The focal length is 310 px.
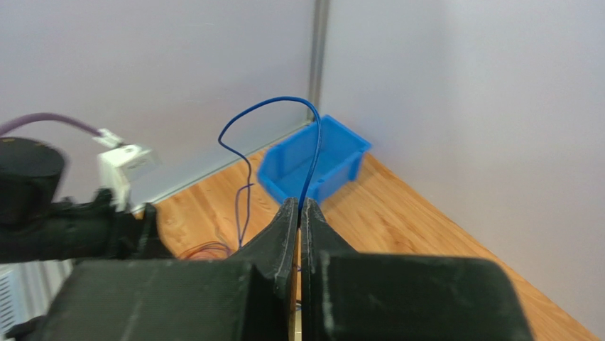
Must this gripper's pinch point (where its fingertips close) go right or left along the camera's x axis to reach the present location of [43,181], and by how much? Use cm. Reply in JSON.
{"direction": "left", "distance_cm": 21.4}

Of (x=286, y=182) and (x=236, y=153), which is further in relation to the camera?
(x=236, y=153)

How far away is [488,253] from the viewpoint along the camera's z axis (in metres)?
0.680

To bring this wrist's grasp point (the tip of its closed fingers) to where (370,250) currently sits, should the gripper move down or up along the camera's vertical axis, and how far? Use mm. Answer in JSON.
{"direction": "down", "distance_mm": 165}

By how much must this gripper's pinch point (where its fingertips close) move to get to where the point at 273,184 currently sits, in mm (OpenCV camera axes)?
(-58, 20, 565)

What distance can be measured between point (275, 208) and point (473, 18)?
0.544 m

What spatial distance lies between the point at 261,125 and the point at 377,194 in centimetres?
37.9

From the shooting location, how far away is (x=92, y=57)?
0.520 meters

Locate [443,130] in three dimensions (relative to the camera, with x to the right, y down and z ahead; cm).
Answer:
(30.4, -8.0, 64.0)

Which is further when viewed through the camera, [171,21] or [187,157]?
[187,157]

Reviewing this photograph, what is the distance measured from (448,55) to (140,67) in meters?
0.577

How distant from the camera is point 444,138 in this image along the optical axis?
649mm

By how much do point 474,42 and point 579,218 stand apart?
1.121ft

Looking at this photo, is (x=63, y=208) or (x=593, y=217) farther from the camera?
(x=593, y=217)

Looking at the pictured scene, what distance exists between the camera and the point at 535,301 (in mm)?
614

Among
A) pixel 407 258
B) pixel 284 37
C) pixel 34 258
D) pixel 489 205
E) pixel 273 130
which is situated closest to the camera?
pixel 407 258

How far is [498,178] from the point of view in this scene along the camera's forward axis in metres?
0.589

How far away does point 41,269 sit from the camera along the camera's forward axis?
2.023 ft

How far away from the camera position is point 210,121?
0.763 meters

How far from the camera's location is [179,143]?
744mm

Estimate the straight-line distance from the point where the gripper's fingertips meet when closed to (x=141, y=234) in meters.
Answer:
0.263

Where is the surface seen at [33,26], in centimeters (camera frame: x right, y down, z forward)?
(-39.4, -21.0, 45.0)

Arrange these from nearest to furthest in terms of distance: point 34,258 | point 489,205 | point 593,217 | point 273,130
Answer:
point 34,258 < point 593,217 < point 489,205 < point 273,130

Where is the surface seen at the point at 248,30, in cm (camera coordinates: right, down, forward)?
(-11.2, -30.3, 67.2)

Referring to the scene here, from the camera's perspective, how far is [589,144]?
45.1cm

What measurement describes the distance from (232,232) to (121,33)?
1.457 ft

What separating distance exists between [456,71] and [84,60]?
0.657 metres
